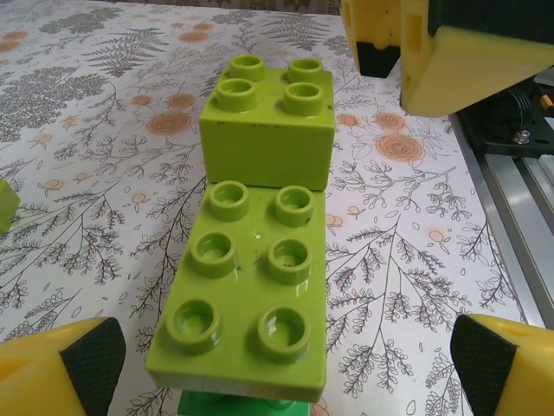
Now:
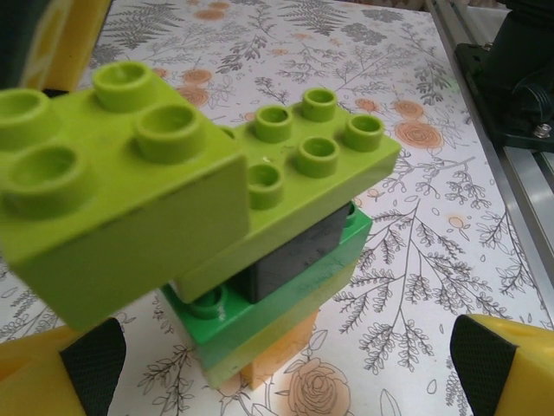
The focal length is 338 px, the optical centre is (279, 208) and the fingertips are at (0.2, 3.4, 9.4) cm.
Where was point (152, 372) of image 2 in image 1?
[135, 407]
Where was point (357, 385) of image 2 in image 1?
[337, 410]
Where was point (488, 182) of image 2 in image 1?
[469, 192]
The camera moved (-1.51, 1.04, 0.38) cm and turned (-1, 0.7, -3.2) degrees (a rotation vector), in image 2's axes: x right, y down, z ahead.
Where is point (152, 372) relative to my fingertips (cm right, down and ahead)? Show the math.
Match in image 1: (135, 407)
Lens distortion: small
With the camera's turn undone = (135, 407) rotated by (1, -0.7, 3.2) degrees = (121, 392)
Disparity in x = 121 − 152 = -31 px
Pixels from centre = 121 − 279 = -158 px
Depth = (focal length × move right − pixels from centre × move ahead) ÷ disparity = (338 × (-1.51) − (-158) × 0.38) ÷ (-31) = (-510.38 − (-60.04)) ÷ (-31) = -450.34 ÷ (-31) = 14.5 cm
Right of the camera = (x − centre x) × depth ÷ focal length = (152 − 279) × 14.5 ÷ 338 = -5.4 cm
Down from the camera = (y − centre y) × depth ÷ focal length = (372 − 208) × 14.5 ÷ 338 = 7.0 cm
From the fingertips = (right, down, depth) − fingertips = (-5.4, 7.0, 14.5) − (0.2, 3.4, 9.4) = (-5.6, 3.6, 5.1) cm
Is that point where the fingertips would close? no
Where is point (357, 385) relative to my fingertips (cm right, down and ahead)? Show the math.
Match in image 1: (337, 410)
Lens distortion: small
With the camera's turn undone = (337, 410) rotated by (1, -0.7, 3.2) degrees = (321, 404)
Disparity in x = 321 − 357 = -36 px
Pixels from centre = 321 − 279 = 42 px
Depth = (focal length × move right − pixels from centre × move ahead) ÷ disparity = (338 × (-1.51) − 42 × 0.38) ÷ (-36) = (-510.38 − 15.96) ÷ (-36) = -526.34 ÷ (-36) = 14.6 cm
Right of the camera = (x − centre x) × depth ÷ focal length = (357 − 279) × 14.6 ÷ 338 = 3.4 cm
Down from the camera = (y − centre y) × depth ÷ focal length = (385 − 208) × 14.6 ÷ 338 = 7.6 cm
From the fingertips = (right, down, depth) − fingertips = (3.4, 7.6, 14.6) − (0.2, 3.4, 9.4) = (3.2, 4.2, 5.2) cm
Is that point where the fingertips would close? no
